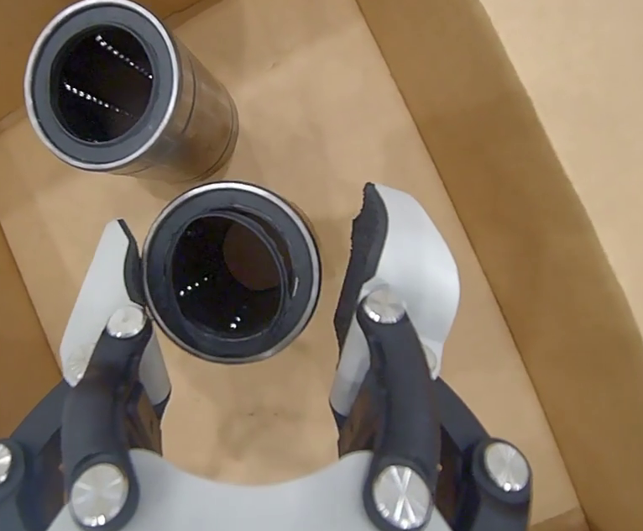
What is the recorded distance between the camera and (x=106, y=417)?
68 millimetres

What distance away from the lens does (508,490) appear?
75 mm

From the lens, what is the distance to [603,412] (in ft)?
0.468

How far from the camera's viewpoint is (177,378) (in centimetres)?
19.1

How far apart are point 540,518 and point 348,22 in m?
0.231

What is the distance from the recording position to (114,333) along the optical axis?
0.275 feet

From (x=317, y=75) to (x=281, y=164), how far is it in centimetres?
4.2

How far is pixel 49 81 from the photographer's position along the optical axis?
4.19 inches

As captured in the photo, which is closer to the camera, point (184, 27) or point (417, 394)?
point (417, 394)

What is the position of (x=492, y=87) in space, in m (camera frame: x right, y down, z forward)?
(0.048, -0.050, 0.114)

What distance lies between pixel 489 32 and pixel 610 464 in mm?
149

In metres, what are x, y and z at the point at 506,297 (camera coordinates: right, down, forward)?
(0.072, 0.012, 0.169)

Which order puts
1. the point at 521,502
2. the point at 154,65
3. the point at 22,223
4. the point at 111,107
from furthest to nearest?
the point at 22,223 → the point at 111,107 → the point at 154,65 → the point at 521,502

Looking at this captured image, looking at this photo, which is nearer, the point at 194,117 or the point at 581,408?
the point at 194,117

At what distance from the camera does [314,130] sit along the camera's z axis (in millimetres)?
172

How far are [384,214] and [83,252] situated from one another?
0.506 ft

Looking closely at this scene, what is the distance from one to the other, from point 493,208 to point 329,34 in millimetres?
99

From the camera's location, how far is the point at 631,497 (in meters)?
0.149

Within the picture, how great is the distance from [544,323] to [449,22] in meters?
0.106

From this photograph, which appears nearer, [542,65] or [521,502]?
[521,502]

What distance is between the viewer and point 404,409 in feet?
0.245

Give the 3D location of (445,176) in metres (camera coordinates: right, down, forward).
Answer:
(0.050, -0.036, 0.168)

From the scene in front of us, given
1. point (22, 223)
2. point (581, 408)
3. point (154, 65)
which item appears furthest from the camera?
point (22, 223)
